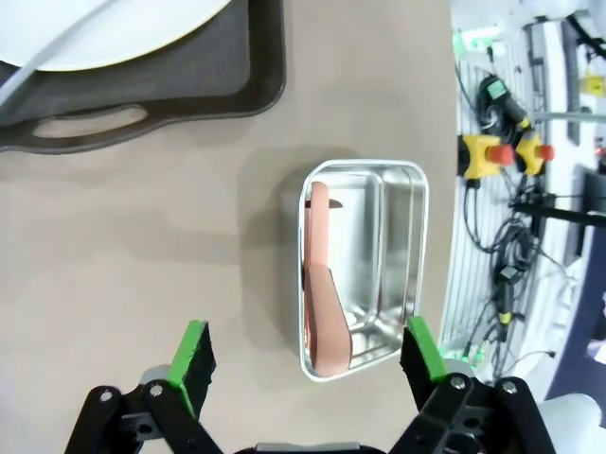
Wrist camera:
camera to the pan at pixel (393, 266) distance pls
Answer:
Maybe 330 mm.
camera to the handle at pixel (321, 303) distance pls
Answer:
Maybe 226 mm.
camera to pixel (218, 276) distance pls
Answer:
Maybe 273 mm.
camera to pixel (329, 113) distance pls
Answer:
Maybe 292 mm.
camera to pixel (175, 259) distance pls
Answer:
Maybe 254 mm.
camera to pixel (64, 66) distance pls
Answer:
Maybe 165 mm.
